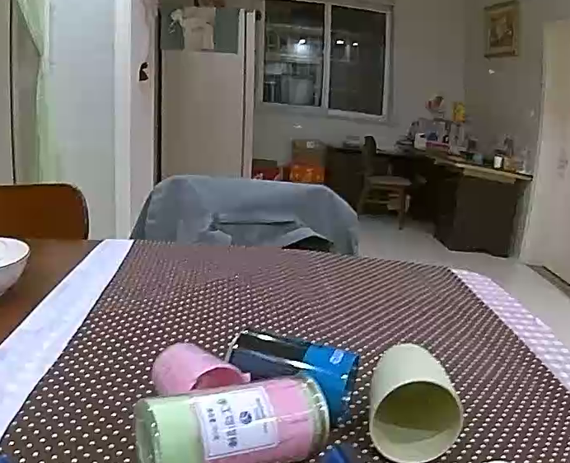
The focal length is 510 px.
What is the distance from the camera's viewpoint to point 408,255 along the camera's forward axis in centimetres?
369.4

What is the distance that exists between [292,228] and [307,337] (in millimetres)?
581

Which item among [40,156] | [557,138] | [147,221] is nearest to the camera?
[147,221]

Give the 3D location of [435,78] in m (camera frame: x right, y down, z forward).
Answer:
(1.654, -1.652, 5.128)

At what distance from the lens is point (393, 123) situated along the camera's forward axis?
523.5 centimetres

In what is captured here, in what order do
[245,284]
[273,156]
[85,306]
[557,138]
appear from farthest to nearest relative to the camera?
[273,156] > [557,138] > [245,284] > [85,306]

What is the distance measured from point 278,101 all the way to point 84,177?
306.7 centimetres

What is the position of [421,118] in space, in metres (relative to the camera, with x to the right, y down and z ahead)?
(1.484, -1.229, 5.232)

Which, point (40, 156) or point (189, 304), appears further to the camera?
point (40, 156)

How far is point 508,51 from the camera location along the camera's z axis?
167.34 inches

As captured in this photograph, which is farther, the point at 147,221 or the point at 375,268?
the point at 147,221

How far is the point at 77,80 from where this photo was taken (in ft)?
7.44

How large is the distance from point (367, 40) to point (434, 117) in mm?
1041

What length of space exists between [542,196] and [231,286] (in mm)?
3904

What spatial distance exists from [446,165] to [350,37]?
1.75 meters

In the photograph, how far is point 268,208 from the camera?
117.3cm

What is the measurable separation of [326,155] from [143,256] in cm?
435.6

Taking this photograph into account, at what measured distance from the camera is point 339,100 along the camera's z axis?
516.4 centimetres

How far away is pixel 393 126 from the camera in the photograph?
5.25 metres

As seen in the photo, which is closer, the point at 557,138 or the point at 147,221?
the point at 147,221

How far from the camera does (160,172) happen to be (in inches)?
158.04

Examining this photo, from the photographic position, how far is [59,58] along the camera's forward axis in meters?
2.22

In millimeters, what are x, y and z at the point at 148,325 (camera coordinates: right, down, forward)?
(-161, 110, 578)
